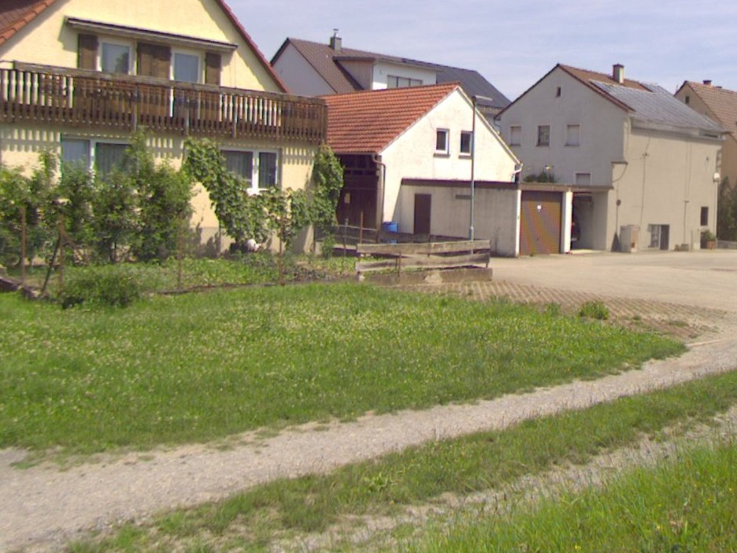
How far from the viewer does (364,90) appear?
37.0m

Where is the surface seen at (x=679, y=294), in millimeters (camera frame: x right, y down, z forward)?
(6541, 356, 16122)

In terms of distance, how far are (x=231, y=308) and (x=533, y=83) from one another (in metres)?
37.0

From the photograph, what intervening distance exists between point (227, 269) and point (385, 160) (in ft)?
48.1

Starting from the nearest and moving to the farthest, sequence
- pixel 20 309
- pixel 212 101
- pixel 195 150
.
pixel 20 309 → pixel 195 150 → pixel 212 101

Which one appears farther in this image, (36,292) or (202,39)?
(202,39)

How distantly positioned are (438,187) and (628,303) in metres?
15.7

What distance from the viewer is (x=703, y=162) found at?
46.3 m

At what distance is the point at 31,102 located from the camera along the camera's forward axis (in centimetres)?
1823

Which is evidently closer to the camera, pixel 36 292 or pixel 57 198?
pixel 36 292

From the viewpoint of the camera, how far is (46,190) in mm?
17264

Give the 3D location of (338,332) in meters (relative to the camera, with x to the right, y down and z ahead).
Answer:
(-0.35, 0.66, 9.79)

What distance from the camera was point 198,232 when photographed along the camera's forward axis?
2155cm

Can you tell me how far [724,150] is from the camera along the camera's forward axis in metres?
52.6

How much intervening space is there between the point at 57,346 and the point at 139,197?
10107mm

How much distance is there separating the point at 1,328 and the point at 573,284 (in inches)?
466

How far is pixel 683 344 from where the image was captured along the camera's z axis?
10.2 m

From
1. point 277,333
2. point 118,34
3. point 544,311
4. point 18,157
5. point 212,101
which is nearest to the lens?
point 277,333

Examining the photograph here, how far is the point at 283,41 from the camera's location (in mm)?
46899

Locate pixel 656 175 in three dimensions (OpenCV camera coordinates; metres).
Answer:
(16.33, -5.49, 43.07)

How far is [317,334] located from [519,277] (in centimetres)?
1053

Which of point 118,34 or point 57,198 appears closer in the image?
point 57,198

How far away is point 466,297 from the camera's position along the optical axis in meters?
14.9
